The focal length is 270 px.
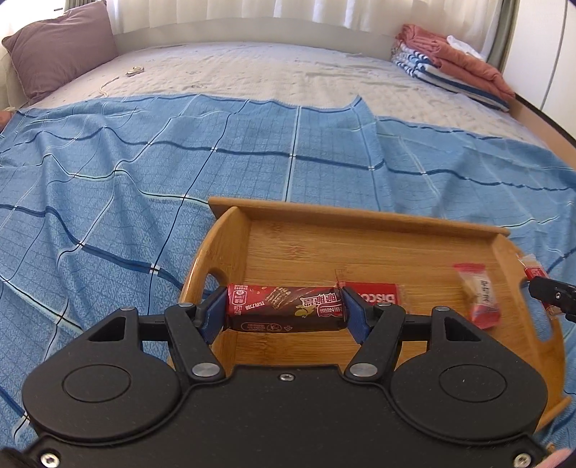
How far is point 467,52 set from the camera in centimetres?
85.6

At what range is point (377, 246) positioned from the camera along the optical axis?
247 mm

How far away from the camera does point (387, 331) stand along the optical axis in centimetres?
7.8

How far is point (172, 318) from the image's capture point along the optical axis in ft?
0.28

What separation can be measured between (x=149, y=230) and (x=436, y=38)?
4.880 ft

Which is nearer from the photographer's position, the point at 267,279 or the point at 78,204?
the point at 267,279

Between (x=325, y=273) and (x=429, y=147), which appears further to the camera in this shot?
(x=429, y=147)

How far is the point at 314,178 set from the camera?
0.32 m

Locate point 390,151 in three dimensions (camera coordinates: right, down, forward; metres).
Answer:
(0.161, -0.117, 0.386)

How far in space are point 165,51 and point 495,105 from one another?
61.47 inches

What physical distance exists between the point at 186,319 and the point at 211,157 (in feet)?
0.93

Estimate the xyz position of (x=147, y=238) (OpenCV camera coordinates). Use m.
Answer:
(-0.122, 0.010, 0.214)

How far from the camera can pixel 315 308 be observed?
0.13 metres

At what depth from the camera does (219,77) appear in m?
0.62

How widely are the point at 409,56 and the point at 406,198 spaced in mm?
1088

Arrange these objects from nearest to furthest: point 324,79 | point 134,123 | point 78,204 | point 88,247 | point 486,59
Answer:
point 88,247 → point 78,204 → point 134,123 → point 324,79 → point 486,59

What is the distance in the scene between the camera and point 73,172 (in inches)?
11.57

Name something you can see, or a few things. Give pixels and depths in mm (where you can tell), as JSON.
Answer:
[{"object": "bamboo tray", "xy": [356, 215], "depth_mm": 253}, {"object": "dark red wafer bar", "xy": [284, 300], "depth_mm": 130}, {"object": "mauve pillow", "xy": [61, 54]}, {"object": "blue cloth", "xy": [143, 179], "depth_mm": 291}, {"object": "red Biscoff packet", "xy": [374, 296]}]
